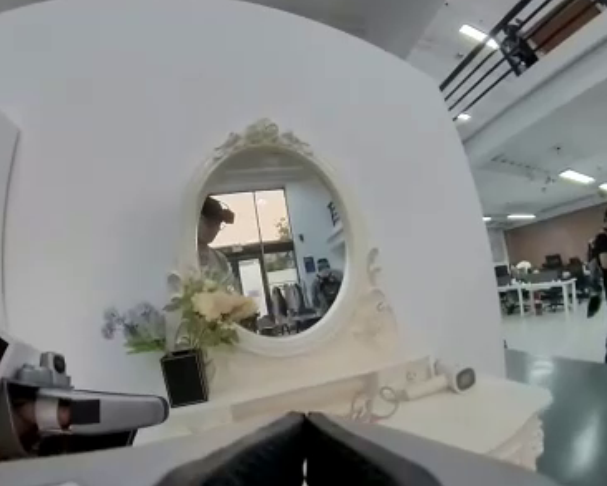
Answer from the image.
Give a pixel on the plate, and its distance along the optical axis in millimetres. This image doesn't seem to have a plate in it.
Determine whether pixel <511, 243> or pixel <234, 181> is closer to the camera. Pixel <234, 181> is the nearer one.
